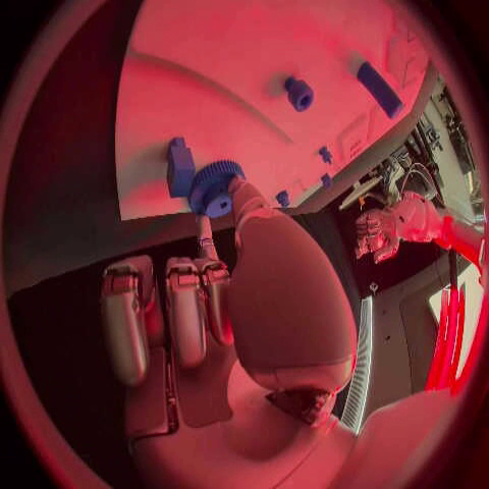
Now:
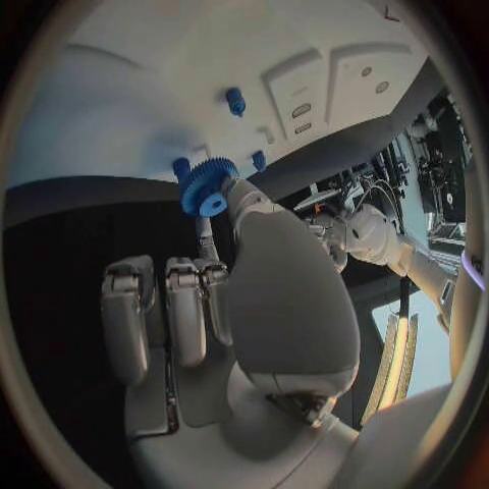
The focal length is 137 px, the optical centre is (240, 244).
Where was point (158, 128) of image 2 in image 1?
[282, 172]
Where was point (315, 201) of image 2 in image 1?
[359, 194]
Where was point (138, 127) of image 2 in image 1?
[272, 172]
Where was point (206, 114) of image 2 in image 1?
[307, 160]
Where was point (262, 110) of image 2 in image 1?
[334, 149]
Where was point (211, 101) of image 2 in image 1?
[312, 152]
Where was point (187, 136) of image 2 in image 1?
[293, 174]
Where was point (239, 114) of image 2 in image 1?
[330, 160]
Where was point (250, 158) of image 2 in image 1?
[319, 178]
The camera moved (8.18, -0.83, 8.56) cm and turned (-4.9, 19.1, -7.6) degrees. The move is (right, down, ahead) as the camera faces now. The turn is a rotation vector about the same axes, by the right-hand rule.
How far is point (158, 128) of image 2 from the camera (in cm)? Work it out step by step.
In image 1: (282, 172)
Lens distortion: too large to triangulate
Depth ≈ 9.2 cm
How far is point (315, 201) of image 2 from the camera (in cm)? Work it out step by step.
In image 1: (359, 194)
Lens distortion: too large to triangulate
Depth ≈ 149.0 cm
